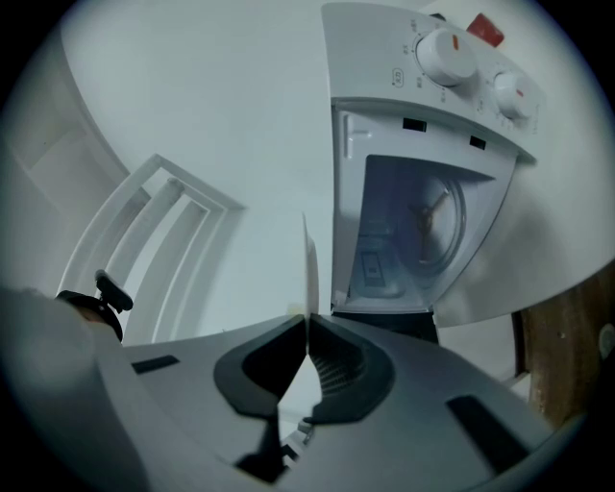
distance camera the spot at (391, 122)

The range from the camera to the spot at (391, 122) is 3.6 inches.

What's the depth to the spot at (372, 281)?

In this image, the depth of the spot at (372, 281) is roughly 13.9 inches.

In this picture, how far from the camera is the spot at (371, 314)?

Seen from the camera, the spot at (371, 314) lies at a depth of 10.8 inches.

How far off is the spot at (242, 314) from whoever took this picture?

The spot at (242, 314) sits 20.9 inches from the camera.

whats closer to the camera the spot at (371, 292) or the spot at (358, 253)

Between the spot at (371, 292) and the spot at (358, 253), the one more in the foreground is the spot at (371, 292).

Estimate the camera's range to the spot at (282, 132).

The picture puts the spot at (282, 132) at a depth of 18.3 inches.

